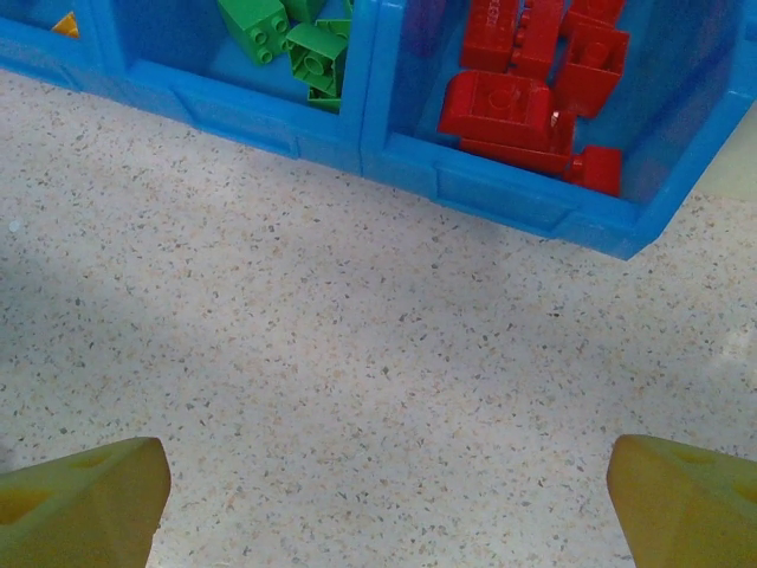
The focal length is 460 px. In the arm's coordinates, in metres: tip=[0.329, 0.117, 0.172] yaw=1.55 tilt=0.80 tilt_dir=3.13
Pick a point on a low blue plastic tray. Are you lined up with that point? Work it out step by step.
Low blue plastic tray: pixel (163, 58)
Where the gripper would land if lowered vertically: (391, 455)
Error right in the image ≈ -0.136 m
Error up in the image ≈ 0.229 m
Image right, in the arm's axes = (cos(yaw), sin(yaw)) = (cos(1.55), sin(1.55)) = (0.021, 1.000)
Image up, in the arm's axes = (-sin(yaw), cos(yaw)) = (-1.000, 0.021)
Move = error right × image right + error up × image up = -0.136 × (0.021, 1.000) + 0.229 × (-1.000, 0.021) = (-0.232, -0.131) m
New position = tip + move = (0.329, 0.117) + (-0.232, -0.131) = (0.097, -0.014) m
Length of the move = √((-0.232)² + (-0.131)²) = 0.266 m
Lined up (within 0.02 m)? 0.266 ≥ 0.02, so no
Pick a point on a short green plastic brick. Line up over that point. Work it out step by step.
Short green plastic brick: pixel (316, 50)
Where the gripper would land if lowered vertically: (391, 455)
Error right in the image ≈ -0.037 m
Error up in the image ≈ 0.211 m
Image right, in the arm's axes = (cos(yaw), sin(yaw)) = (cos(1.55), sin(1.55)) = (0.021, 1.000)
Image up, in the arm's axes = (-sin(yaw), cos(yaw)) = (-1.000, 0.021)
Move = error right × image right + error up × image up = -0.037 × (0.021, 1.000) + 0.211 × (-1.000, 0.021) = (-0.212, -0.033) m
New position = tip + move = (0.329, 0.117) + (-0.212, -0.033) = (0.117, 0.084) m
Length of the move = √((-0.212)² + (-0.033)²) = 0.215 m
Lined up to begin with (within 0.02 m)? 0.215 ≥ 0.02, so no
